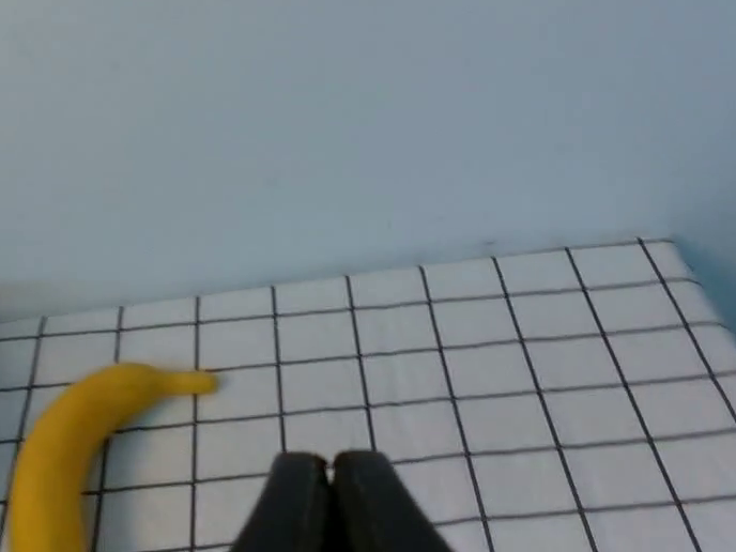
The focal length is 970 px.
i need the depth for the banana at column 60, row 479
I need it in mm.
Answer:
Roughly 463 mm
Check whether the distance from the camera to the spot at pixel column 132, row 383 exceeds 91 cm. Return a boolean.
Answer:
False
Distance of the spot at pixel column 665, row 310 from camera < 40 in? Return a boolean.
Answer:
True
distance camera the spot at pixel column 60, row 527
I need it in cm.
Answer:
Roughly 44.3 cm
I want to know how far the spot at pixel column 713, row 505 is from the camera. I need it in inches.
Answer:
Roughly 19.1 in
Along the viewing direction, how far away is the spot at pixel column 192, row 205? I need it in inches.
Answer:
Roughly 22.2 in
